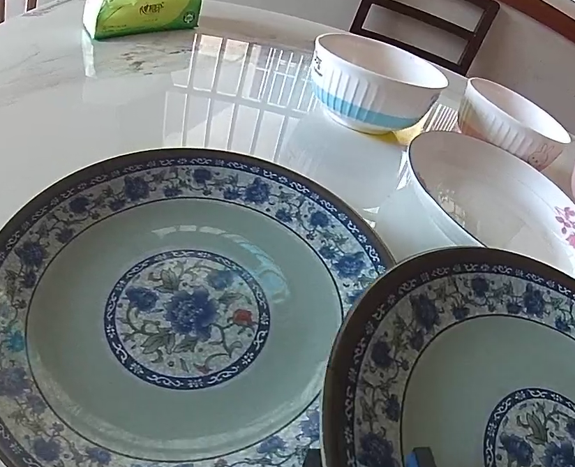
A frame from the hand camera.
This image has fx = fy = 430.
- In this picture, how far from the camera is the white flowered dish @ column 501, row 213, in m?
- 0.319 m
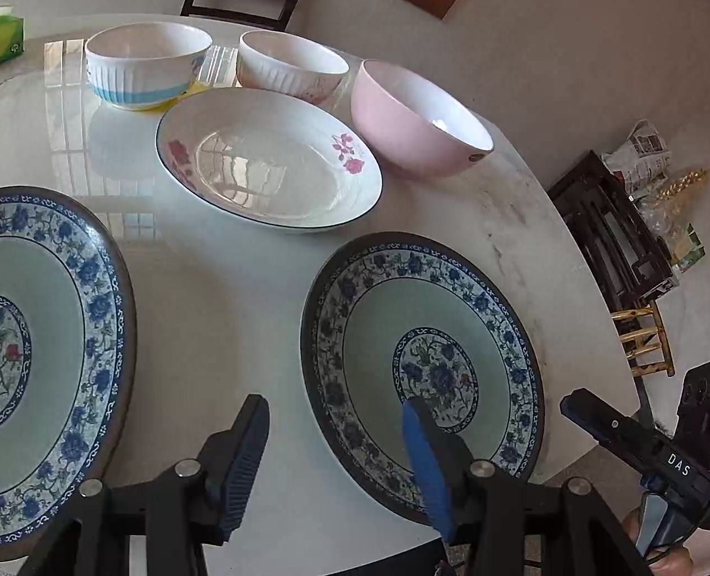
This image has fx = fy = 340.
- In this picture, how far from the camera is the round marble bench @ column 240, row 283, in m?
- 0.188 m
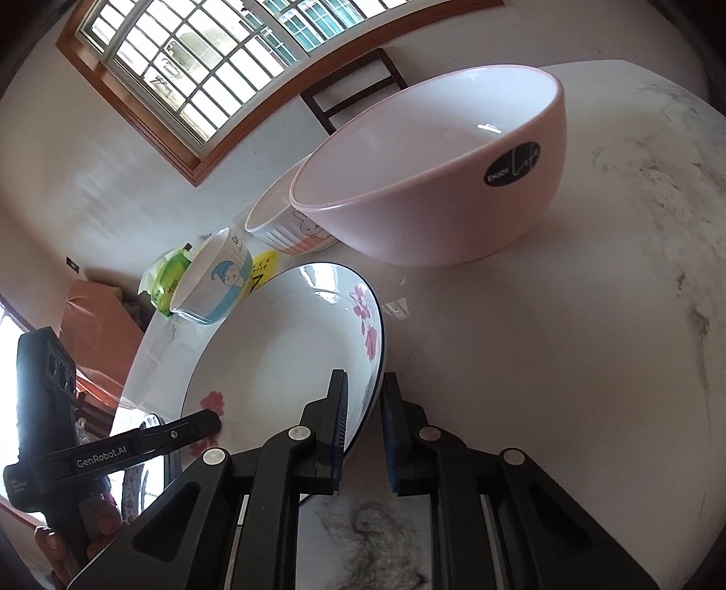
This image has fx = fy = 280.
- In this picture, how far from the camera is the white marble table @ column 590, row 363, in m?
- 0.085 m
